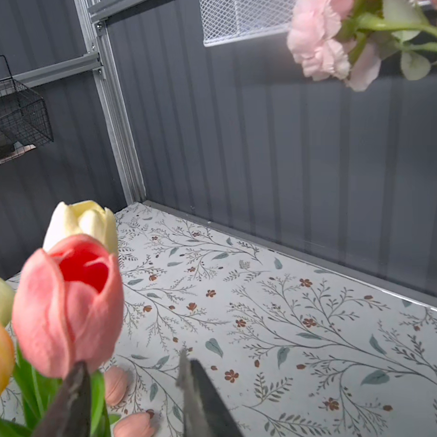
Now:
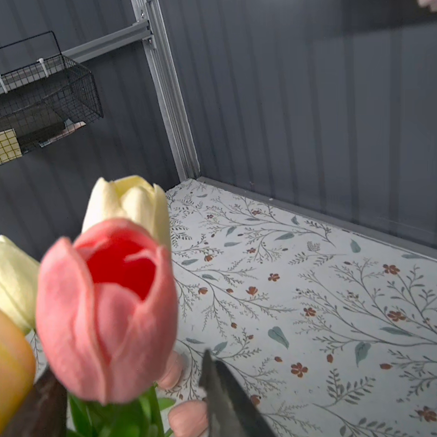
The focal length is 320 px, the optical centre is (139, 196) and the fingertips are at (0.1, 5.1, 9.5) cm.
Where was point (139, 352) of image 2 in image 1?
[96, 332]
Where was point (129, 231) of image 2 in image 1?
[89, 244]
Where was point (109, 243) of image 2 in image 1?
[73, 252]
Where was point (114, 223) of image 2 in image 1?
[77, 238]
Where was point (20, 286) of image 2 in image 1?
out of view
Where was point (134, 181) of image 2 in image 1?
[88, 205]
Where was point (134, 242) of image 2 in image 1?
[92, 252]
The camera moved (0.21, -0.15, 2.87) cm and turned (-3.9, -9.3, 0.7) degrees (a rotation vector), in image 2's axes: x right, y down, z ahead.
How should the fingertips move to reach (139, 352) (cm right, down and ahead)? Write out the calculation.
Same point in image 1: (96, 332)
Lens distortion: small
With the camera's turn undone = (96, 332) rotated by (3.9, 9.3, -0.7) degrees = (150, 306)
Shift in y = 306 - 352 = -46 px
Pixels from centre = 306 - 196 = 110 px
Depth = (focal length * move down - pixels from centre * move ahead) / shift = (320 * (-0.15) - 110 * 2.87) / (-46) = (-48 - 315.7) / (-46) = -363.7 / (-46) = 7.9 cm
Right of the camera ~ 0.0 cm
Down from the camera ~ 3.6 cm
Offset = (right, down, depth) - fingertips = (0.0, 3.6, 7.9) - (0.1, 5.1, 9.5) = (-0.1, -1.5, -1.6) cm
Between the fingers? no
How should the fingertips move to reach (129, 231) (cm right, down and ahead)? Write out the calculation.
Same point in image 1: (89, 244)
Lens distortion: small, but non-square pixels can throw off triangulation
Estimated depth ~ 7.8 cm
Right of the camera = (x - centre x) * depth / focal length = (129 - 139) * 7.8 / 320 = -0.2 cm
Down from the camera = (y - centre y) * depth / focal length = (231 - 196) * 7.8 / 320 = 0.9 cm
Offset = (right, down, depth) - fingertips = (-0.2, 0.9, 7.8) - (0.1, 5.1, 9.5) = (-0.3, -4.2, -1.7) cm
Between the fingers? no
